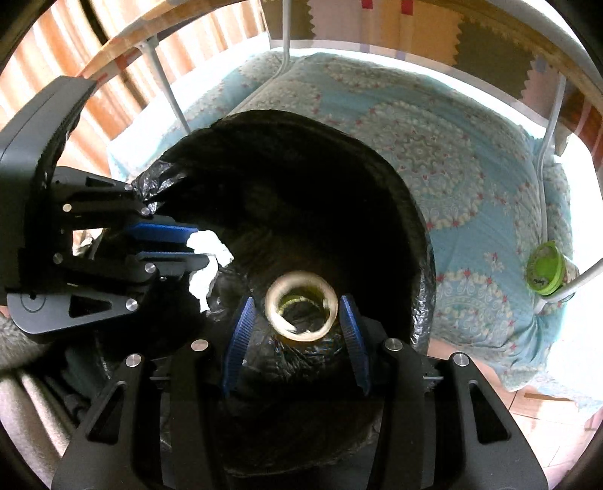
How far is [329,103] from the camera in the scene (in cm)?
35.5

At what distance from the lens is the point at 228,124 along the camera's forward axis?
0.475ft

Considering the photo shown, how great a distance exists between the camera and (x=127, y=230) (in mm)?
126

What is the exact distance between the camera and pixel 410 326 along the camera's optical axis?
0.089 meters

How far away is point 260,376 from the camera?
23.1 centimetres

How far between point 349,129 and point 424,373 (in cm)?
35.0

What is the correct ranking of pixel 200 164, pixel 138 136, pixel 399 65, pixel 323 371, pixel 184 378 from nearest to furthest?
pixel 184 378, pixel 200 164, pixel 323 371, pixel 399 65, pixel 138 136

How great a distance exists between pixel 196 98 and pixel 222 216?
46.0cm

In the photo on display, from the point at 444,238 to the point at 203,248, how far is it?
0.265m

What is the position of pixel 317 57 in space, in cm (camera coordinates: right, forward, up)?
(4.2, 44.2, 47.8)

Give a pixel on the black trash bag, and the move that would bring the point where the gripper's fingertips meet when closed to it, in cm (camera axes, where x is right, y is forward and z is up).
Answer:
(381,211), offset (4.2, -1.1, 5.5)

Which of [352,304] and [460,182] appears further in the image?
[460,182]

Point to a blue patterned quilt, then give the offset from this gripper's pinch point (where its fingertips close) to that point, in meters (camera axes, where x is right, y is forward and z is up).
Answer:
[471, 181], offset (0.248, 0.132, 0.131)

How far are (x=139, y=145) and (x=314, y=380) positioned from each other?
63.8 centimetres

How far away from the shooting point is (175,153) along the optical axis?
0.497 feet

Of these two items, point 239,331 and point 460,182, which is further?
point 460,182

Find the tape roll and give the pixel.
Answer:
(300,307)

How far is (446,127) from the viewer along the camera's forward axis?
297mm

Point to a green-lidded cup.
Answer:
(547, 273)

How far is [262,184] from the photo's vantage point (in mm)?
193

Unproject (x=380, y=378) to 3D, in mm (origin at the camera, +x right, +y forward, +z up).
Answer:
(25, 62, -42)
